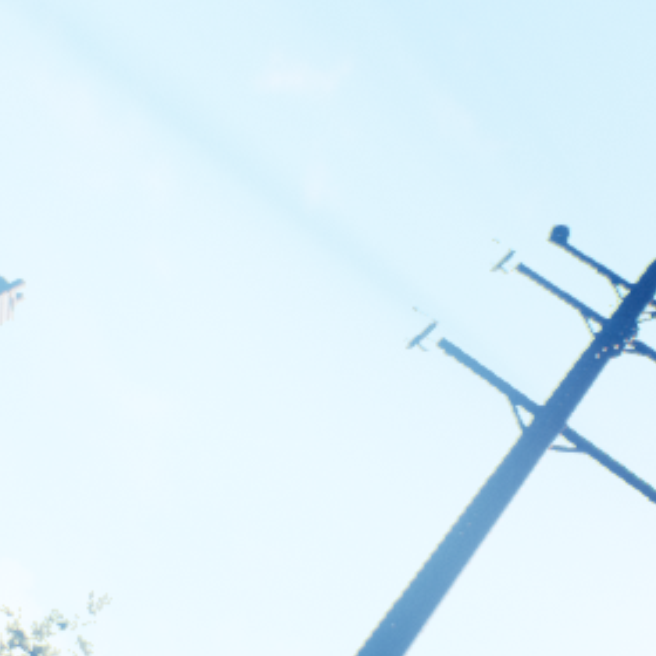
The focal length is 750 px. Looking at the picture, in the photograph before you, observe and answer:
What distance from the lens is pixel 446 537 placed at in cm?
471

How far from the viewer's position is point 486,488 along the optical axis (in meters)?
5.13

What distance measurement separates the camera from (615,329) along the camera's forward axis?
6.59m

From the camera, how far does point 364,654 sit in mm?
3890
